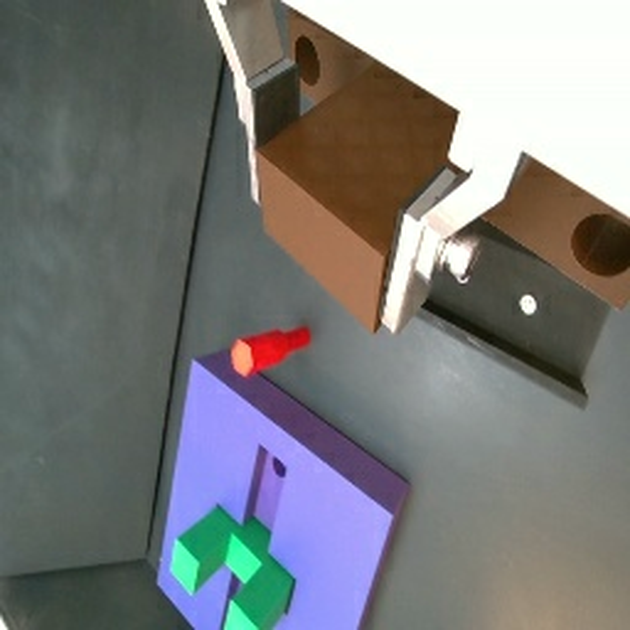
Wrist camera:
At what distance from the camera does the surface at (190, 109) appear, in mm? Roughly 418 millimetres from the viewpoint.
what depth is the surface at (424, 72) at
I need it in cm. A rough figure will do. 7 centimetres.
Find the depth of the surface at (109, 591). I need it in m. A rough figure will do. 0.52 metres from the camera.
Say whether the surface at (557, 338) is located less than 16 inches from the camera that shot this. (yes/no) yes
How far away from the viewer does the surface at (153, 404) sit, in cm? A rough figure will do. Estimated at 50 centimetres.
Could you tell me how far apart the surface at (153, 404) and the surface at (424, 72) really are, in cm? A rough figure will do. The distance is about 49 centimetres.
